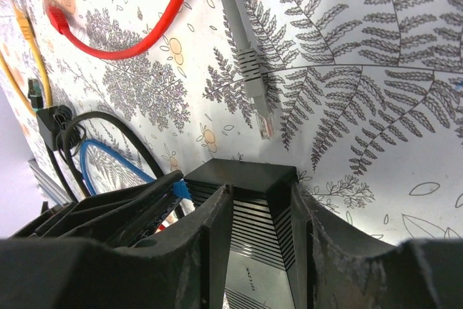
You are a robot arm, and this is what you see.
Question: Work out how far the gripper fingertips are from the red plug at (59, 22).
(1) 69.8cm (2) 40.2cm (3) 13.3cm (4) 23.1cm
Answer: (4)

